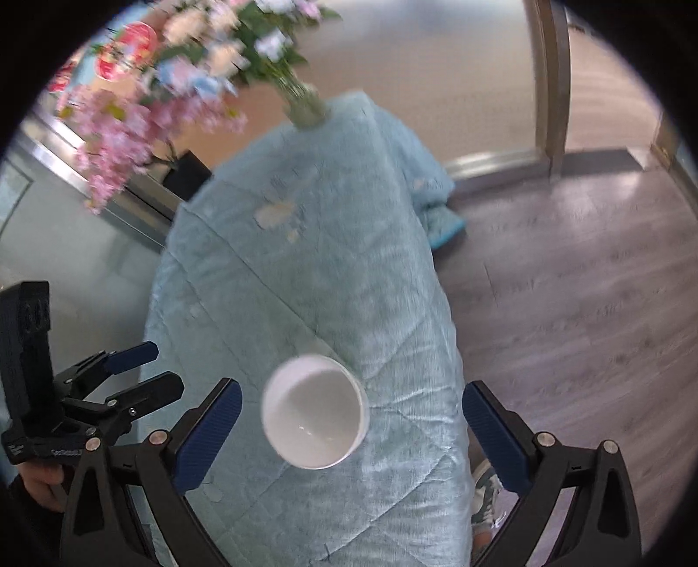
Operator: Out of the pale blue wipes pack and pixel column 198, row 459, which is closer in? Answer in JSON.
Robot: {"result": null}
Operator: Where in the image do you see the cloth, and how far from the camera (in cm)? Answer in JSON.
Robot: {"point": [306, 271], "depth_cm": 32.4}
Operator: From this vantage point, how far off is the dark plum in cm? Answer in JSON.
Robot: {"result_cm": null}
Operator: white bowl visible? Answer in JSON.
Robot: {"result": true}
